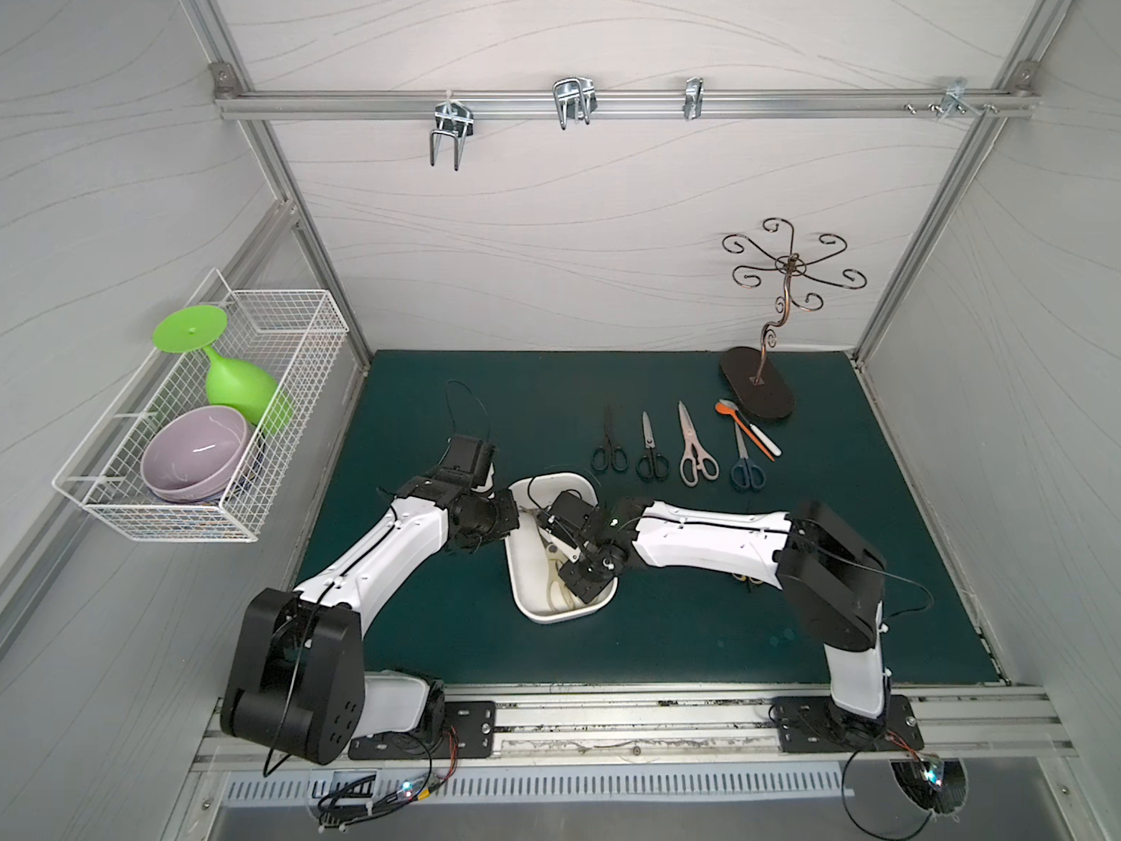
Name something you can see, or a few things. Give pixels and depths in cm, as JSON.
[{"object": "black handled steel scissors", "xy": [654, 464], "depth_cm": 103.8}, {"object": "blue yellow handled scissors", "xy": [745, 473], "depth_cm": 102.6}, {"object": "large black scissors", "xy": [612, 455], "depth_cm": 106.0}, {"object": "pink scissors", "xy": [697, 462], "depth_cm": 104.3}, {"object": "white wire basket", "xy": [204, 434], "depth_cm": 62.4}, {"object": "lilac bowl", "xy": [192, 453], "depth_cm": 62.8}]
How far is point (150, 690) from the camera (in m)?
0.660
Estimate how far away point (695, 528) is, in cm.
57.8
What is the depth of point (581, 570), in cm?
77.0
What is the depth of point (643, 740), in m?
0.748
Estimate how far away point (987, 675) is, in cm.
81.8
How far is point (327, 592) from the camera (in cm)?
45.8
